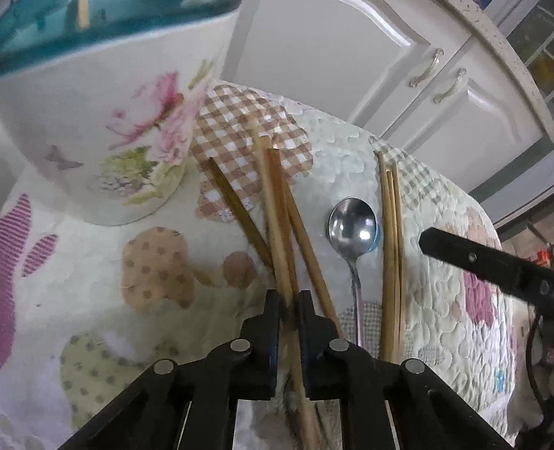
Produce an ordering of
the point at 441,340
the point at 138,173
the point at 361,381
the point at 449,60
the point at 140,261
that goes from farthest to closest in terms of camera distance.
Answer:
the point at 449,60 → the point at 441,340 → the point at 140,261 → the point at 138,173 → the point at 361,381

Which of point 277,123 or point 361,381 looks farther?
point 277,123

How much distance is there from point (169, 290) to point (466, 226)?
327 mm

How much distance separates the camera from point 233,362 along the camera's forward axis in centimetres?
7.0

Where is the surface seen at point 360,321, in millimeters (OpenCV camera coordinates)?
(54, 62, 145)

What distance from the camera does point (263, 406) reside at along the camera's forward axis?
4.14 inches

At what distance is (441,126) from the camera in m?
0.444

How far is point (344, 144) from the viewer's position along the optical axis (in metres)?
0.224

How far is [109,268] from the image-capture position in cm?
11.3

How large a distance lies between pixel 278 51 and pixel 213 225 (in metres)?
0.357

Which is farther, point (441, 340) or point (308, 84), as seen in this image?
point (308, 84)

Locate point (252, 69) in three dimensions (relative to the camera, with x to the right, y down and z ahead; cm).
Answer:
(-4.6, -27.7, 37.8)

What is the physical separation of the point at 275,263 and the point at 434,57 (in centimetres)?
46.0

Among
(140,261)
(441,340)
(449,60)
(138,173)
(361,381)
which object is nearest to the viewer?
(361,381)

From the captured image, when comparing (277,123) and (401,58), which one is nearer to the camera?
(277,123)

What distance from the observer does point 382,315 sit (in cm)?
15.3

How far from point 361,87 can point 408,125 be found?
0.499 ft

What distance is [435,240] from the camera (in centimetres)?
13.2

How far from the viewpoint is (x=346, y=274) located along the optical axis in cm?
16.0

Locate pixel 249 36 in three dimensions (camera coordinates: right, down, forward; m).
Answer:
(-0.049, -0.311, 0.318)

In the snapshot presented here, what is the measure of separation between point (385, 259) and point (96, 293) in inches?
7.65

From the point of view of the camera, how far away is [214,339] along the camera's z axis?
0.379 feet

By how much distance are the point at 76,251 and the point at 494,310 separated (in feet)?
1.328
